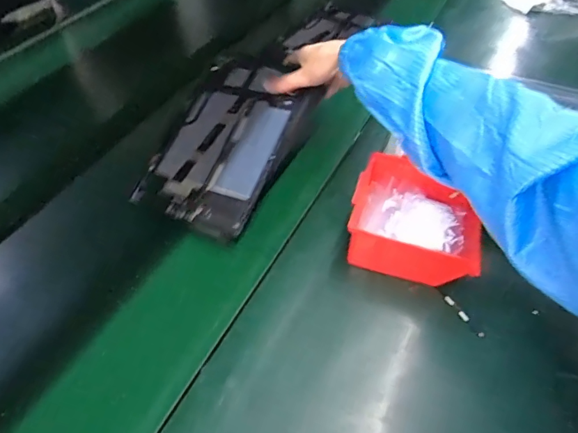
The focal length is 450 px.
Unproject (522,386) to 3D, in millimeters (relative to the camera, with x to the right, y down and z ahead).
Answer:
(210, 153, 407)

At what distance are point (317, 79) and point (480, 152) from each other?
224 mm

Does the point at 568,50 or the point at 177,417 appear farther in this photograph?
the point at 568,50

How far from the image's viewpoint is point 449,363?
1.393 ft

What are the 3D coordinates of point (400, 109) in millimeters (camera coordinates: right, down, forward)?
(109, -105, 446)

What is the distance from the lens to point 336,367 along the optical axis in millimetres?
420

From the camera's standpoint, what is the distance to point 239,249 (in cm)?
51.7

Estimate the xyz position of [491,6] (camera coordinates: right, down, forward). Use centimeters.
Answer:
(41.2, -42.8, 92.1)

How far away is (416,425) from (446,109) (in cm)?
28.4

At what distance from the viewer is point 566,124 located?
1.194 feet

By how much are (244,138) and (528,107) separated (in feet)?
1.048

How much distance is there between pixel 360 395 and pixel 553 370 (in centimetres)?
18.2

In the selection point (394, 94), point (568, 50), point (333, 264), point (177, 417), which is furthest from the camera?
point (568, 50)

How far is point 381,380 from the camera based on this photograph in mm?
414

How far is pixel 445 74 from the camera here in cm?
43.3

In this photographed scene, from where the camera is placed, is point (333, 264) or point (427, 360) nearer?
point (427, 360)

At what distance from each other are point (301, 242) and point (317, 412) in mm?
189

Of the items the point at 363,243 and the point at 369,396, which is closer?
the point at 369,396

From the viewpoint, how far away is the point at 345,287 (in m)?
0.480

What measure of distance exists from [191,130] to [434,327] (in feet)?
1.221

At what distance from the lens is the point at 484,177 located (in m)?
0.392

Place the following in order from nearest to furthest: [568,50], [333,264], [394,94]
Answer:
[394,94]
[333,264]
[568,50]

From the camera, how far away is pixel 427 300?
468 millimetres
